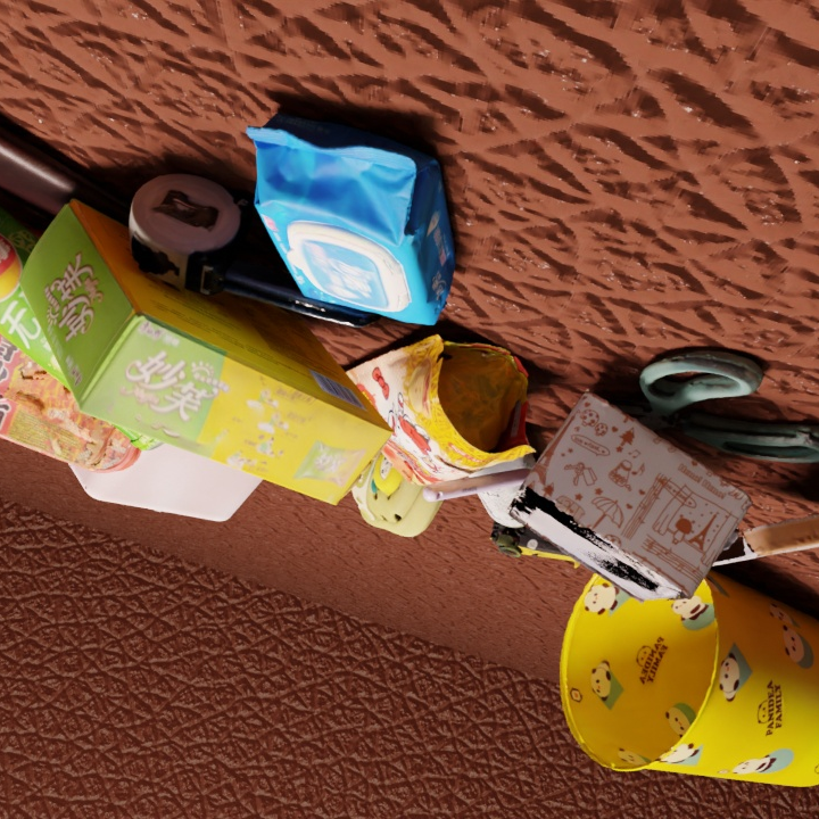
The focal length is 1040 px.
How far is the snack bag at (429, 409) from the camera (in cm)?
79.8
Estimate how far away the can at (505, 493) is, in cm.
91.1
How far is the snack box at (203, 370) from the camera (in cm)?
68.0
